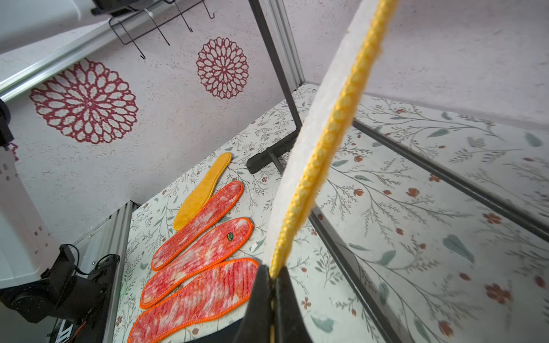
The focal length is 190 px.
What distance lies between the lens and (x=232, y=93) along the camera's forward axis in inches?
26.77

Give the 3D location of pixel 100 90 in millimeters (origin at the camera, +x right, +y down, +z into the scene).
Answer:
(-461, -194, 512)

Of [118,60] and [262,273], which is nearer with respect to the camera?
[262,273]

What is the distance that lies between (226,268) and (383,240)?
247mm

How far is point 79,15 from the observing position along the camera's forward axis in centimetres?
18.5

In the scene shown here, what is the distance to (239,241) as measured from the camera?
1.152ft

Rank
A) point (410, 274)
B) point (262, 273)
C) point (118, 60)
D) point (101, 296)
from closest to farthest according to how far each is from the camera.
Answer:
point (262, 273)
point (410, 274)
point (101, 296)
point (118, 60)

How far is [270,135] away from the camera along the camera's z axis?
561 millimetres

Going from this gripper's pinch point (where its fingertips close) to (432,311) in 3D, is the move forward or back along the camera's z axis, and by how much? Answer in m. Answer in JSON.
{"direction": "forward", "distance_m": 0.105}

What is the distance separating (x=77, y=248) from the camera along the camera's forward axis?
59.0 centimetres

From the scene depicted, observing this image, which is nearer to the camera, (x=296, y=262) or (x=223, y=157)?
(x=296, y=262)

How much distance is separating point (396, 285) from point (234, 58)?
2.237ft

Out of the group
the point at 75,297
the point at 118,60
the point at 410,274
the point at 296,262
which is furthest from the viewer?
the point at 118,60

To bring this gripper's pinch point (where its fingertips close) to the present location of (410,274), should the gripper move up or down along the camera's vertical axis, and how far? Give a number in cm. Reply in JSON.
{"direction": "down", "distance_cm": 6.7}

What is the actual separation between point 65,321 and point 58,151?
397mm

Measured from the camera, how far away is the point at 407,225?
0.861 ft

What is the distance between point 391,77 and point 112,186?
2.815ft

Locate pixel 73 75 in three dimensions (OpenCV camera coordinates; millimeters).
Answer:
(-496, -215, 478)

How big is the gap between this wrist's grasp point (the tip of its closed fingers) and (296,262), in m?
0.216

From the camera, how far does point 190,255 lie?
37.5cm

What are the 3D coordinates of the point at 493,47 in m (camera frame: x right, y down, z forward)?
(0.342, -0.175, 0.296)

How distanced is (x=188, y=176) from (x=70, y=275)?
12.62 inches

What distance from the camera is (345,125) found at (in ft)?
0.241

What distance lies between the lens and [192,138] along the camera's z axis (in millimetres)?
677

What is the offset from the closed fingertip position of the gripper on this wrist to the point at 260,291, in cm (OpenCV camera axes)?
(-0.5, -0.5, -2.0)

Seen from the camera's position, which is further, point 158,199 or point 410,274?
point 158,199

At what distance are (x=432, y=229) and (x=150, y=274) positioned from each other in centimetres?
50.3
